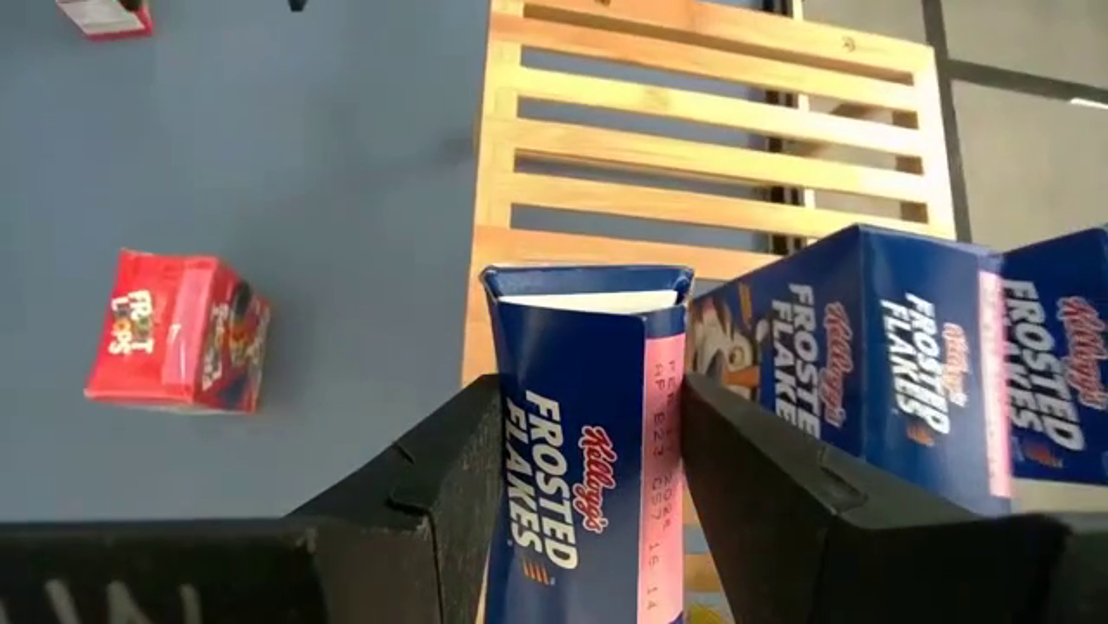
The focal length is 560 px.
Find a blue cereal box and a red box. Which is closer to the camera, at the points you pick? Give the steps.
Blue cereal box: at (852, 335), depth ~ 13.8 cm
Red box: at (186, 321), depth ~ 25.8 cm
Comparison: 13.8 < 25.8
Closer to the camera: blue cereal box
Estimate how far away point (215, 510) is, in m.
0.35
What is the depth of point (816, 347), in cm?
15.0
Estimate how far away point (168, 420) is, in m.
0.36
